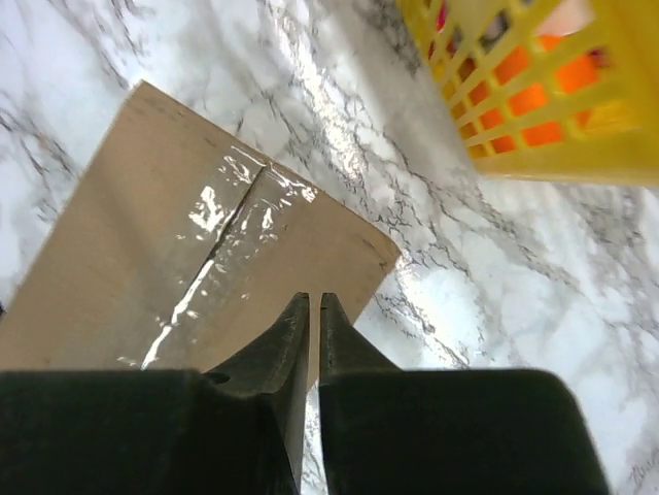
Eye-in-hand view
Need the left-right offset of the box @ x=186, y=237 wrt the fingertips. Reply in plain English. The sideways correction needed to align the end effector with the box is 69 mm to the left.
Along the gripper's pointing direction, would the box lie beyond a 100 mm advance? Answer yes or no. No.
